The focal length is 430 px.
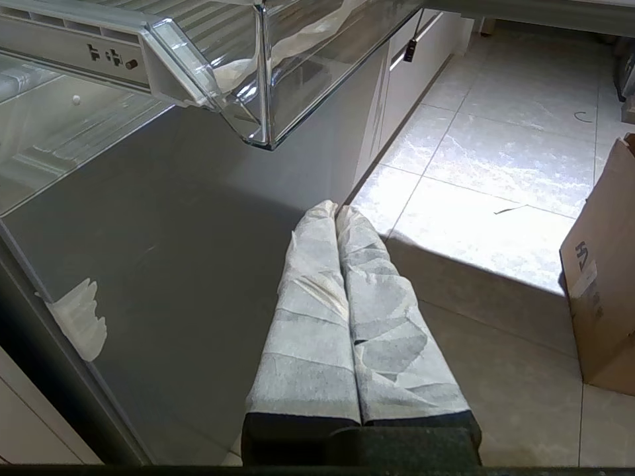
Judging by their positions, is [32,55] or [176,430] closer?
[32,55]

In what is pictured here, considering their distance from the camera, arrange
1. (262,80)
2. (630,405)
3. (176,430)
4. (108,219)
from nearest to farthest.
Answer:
(262,80)
(108,219)
(176,430)
(630,405)

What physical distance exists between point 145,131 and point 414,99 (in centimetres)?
170.5

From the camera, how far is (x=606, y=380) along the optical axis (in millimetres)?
1040

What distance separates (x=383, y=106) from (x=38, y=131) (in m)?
1.280

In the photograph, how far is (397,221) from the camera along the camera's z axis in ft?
4.919

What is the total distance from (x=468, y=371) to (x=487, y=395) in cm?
7.1

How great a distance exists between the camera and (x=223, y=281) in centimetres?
63.6

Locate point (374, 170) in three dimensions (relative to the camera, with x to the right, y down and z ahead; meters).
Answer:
(0.220, -0.264, 1.702)

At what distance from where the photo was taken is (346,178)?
4.484 ft

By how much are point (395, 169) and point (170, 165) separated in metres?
1.381

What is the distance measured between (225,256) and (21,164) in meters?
0.325

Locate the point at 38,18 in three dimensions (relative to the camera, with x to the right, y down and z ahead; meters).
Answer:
(-0.167, -0.131, 0.248)

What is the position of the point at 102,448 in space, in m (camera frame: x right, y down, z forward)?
(-0.320, 0.313, 0.616)

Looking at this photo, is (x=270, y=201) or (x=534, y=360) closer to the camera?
(x=270, y=201)

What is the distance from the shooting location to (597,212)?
118.5cm

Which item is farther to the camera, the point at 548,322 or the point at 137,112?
the point at 548,322

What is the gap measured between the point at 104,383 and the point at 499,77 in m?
2.475

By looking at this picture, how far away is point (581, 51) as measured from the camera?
2.661 meters

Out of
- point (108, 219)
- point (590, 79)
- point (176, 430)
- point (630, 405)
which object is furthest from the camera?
point (590, 79)

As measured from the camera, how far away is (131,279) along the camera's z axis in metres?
0.432

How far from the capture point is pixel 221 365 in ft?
2.445

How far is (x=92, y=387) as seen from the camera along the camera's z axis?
0.450 meters
